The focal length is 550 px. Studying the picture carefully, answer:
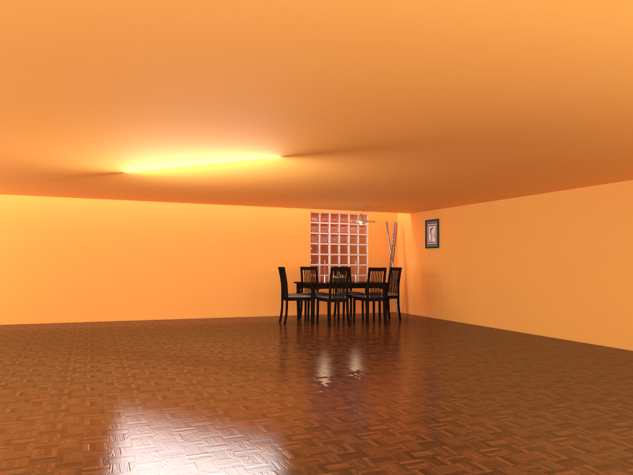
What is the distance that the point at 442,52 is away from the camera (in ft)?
7.33

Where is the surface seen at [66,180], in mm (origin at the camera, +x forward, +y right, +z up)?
(5802, -2647, 605)

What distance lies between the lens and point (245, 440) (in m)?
2.65

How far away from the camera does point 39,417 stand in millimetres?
3013

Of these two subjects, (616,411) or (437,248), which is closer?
(616,411)

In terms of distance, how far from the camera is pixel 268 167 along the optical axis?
4.93 meters

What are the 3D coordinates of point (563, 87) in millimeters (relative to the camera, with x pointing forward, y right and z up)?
(2663, 1200, 728)

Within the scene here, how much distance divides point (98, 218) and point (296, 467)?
256 inches

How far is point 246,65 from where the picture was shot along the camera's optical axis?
2.39 meters

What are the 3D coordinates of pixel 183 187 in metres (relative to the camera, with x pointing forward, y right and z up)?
(6.32, -1.53, 0.57)

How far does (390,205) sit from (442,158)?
12.1 ft

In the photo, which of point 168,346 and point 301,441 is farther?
point 168,346

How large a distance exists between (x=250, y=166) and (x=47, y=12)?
3.01m

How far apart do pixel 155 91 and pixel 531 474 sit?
2.46 m

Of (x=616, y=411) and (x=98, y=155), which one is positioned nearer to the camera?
(x=616, y=411)

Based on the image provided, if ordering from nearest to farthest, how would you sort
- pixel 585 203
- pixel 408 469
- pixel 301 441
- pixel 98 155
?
1. pixel 408 469
2. pixel 301 441
3. pixel 98 155
4. pixel 585 203

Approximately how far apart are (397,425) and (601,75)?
197cm

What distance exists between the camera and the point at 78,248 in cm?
777

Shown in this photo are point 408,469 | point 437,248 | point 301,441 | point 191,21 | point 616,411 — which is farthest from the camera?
point 437,248

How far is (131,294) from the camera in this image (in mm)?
8024

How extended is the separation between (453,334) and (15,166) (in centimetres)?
506

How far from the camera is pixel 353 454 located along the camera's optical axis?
96.8 inches

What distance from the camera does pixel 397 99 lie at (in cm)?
288
